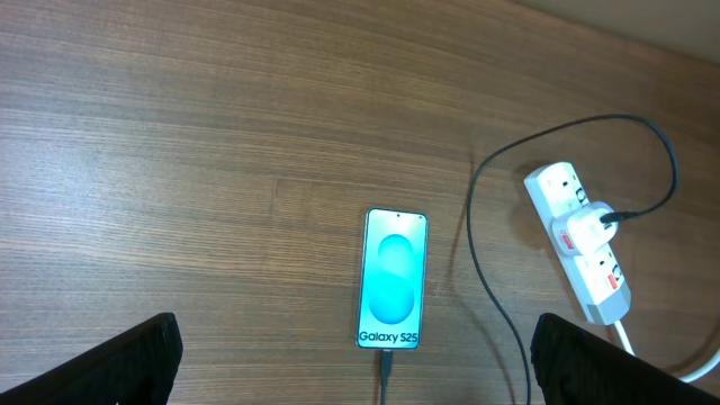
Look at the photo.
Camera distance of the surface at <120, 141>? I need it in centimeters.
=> 34.6
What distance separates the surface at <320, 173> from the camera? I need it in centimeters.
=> 39.2
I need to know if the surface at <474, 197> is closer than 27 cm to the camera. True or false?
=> False.
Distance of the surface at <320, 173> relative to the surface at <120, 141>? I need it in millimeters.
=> 193
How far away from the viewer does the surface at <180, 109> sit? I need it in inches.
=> 14.3
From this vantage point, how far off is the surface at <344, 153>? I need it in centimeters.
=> 40.3
